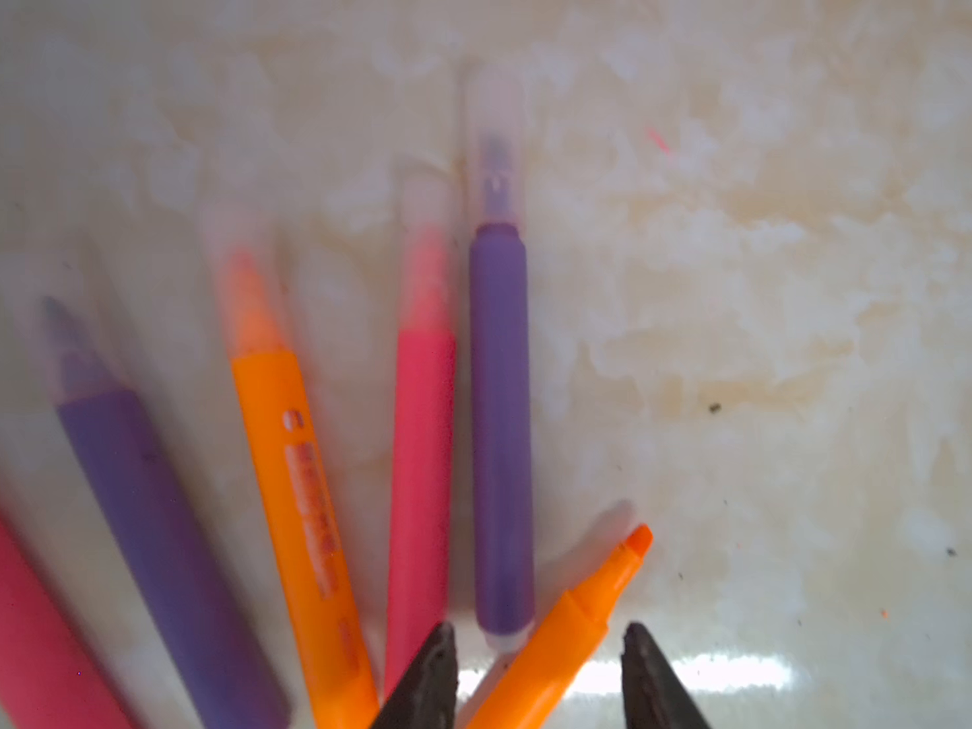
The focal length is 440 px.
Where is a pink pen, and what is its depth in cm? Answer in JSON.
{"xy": [427, 301], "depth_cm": 11.8}
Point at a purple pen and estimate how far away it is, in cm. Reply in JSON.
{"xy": [493, 92], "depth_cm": 12.3}
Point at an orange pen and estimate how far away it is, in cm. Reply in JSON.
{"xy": [238, 235], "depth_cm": 11.9}
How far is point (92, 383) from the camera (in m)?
0.111
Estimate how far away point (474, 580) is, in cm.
12.4
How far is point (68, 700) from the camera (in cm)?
10.9
